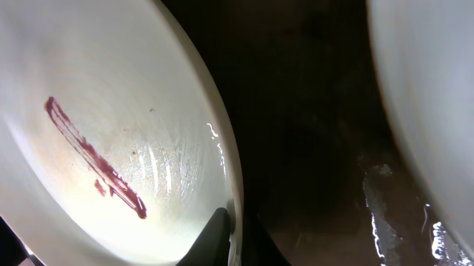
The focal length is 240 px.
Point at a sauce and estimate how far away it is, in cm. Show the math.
Location: (93, 159)
Edge pixels: (45, 103), (144, 218)
Size in the image = sqrt((144 - 45)^2 + (218 - 103)^2) = 152 px
Physical size ≈ 8.3 cm
Depth = focal length * physical size / size in the image = 240 * 8.3 / 152 = 13.1 cm
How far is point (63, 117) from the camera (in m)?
0.128
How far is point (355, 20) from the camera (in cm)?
6.1
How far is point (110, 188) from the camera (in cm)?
13.3
